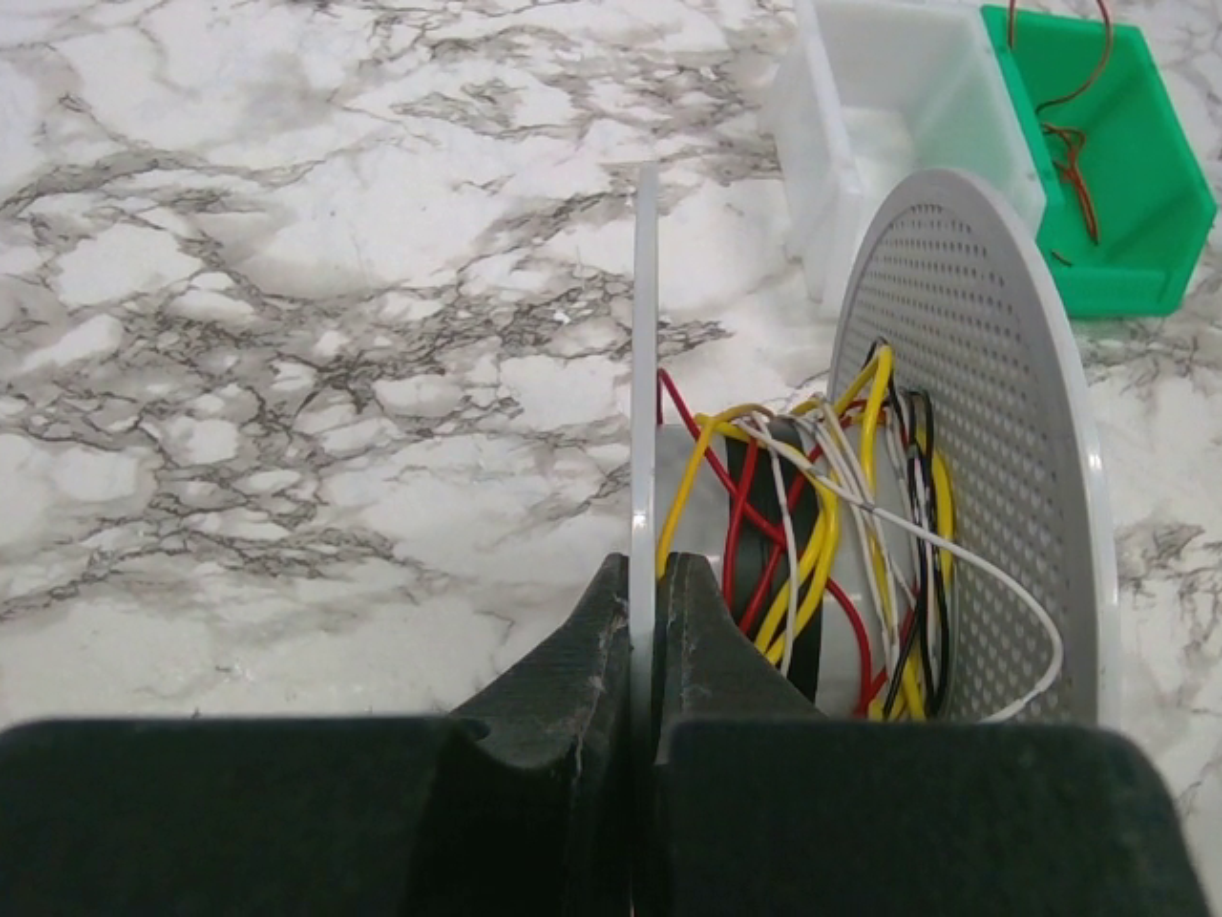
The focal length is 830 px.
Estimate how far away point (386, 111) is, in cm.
44.5
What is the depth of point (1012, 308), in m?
0.14
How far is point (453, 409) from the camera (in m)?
0.40
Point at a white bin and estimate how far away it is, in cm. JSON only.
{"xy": [886, 104], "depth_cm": 53.5}
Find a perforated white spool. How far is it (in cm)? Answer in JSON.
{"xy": [948, 295], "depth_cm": 16.5}
